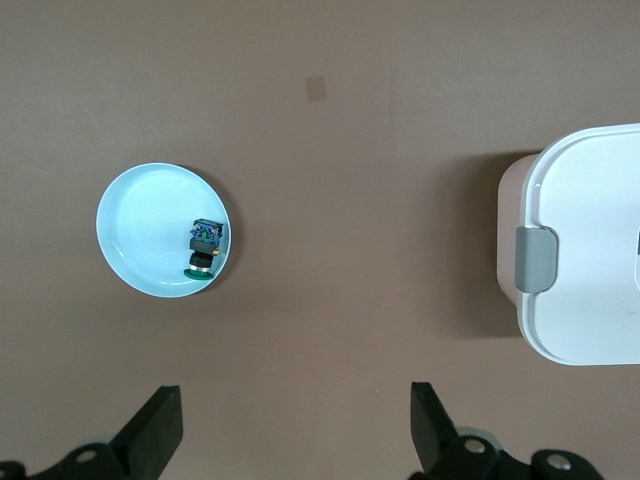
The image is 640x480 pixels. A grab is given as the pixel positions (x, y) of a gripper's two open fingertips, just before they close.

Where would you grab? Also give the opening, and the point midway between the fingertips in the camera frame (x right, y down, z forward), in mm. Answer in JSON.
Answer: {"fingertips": [[184, 230], [234, 268]], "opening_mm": 85, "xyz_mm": [-156, 7, 532]}

